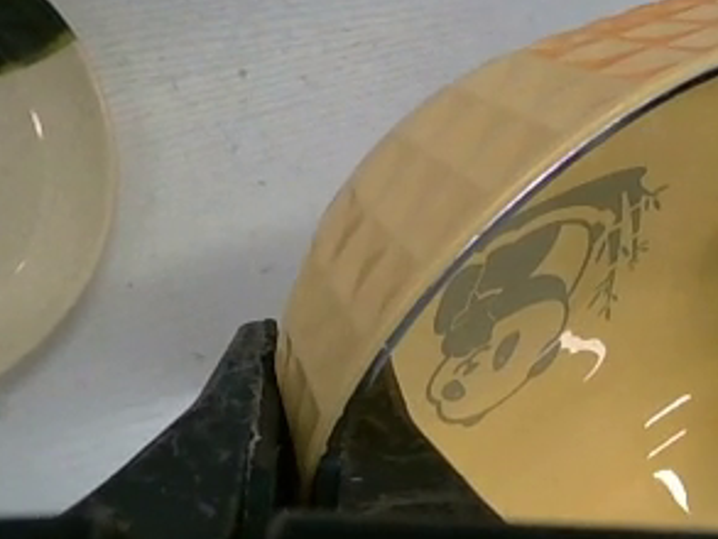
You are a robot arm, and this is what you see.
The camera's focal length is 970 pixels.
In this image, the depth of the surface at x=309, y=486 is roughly 8.8 cm.
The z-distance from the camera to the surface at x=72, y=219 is 31.6 cm.
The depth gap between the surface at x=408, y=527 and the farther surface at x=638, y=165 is 13.2 cm.
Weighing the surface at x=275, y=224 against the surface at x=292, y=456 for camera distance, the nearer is the surface at x=292, y=456.
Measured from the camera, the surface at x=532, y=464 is 19.2 cm away.
